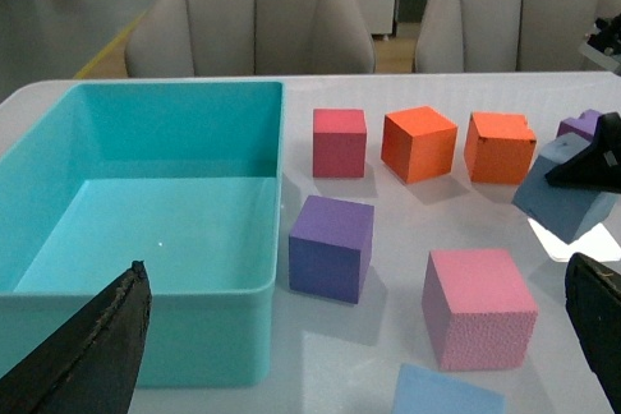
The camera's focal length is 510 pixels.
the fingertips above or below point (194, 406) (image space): above
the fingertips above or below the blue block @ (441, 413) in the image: above
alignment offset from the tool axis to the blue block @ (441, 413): right by 6.9 cm, down by 19.0 cm
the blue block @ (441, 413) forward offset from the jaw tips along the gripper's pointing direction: 8.9 cm
